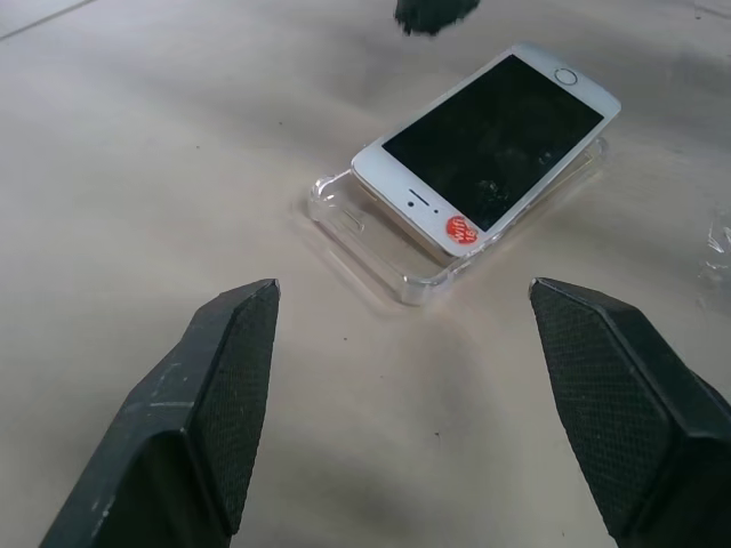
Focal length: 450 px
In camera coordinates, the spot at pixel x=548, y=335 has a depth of 95 millimetres.
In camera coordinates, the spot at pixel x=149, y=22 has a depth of 209 millimetres.
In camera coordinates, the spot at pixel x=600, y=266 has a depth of 152 millimetres.
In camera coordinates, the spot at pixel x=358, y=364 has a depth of 125 millimetres.
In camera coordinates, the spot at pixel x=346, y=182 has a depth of 166 millimetres.
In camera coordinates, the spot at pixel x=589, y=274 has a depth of 150 millimetres.
